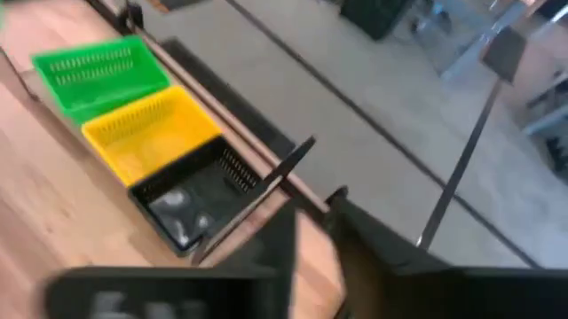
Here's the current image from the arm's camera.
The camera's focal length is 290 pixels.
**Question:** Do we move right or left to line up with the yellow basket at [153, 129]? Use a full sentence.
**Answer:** Horizontally, the yellow basket at [153, 129] is offset from the gripper to the left.

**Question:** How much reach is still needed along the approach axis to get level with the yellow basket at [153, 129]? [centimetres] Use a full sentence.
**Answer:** Counting only the direction the gripper points, the yellow basket at [153, 129] is ahead of the jaw tips by 37.0 centimetres.

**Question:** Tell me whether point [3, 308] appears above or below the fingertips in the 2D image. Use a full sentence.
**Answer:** Point [3, 308] appears below the fingertips in the 2D image.

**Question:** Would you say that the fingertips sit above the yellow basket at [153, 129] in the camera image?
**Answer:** No.

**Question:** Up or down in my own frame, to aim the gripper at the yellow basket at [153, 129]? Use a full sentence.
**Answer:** In the tool frame, pointing straight at the yellow basket at [153, 129] requires the gripper to move down.

